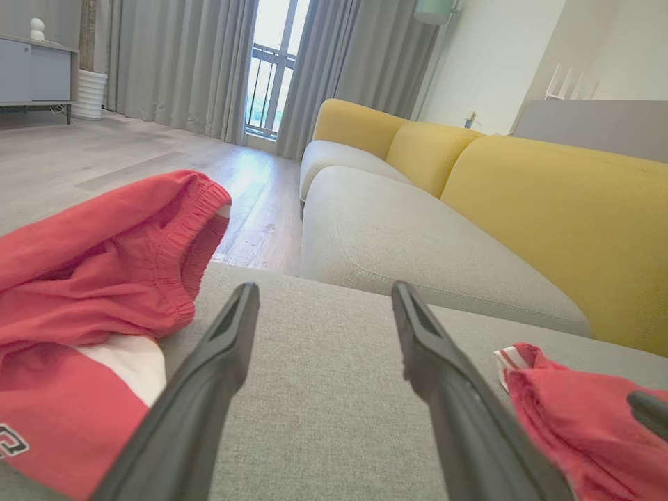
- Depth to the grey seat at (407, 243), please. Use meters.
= 0.696
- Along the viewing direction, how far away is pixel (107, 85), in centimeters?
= 311.7
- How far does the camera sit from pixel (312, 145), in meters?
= 2.384
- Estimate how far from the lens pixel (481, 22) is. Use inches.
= 94.4
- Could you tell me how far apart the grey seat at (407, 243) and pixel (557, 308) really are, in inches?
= 12.7
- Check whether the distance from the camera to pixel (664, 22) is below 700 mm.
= No.
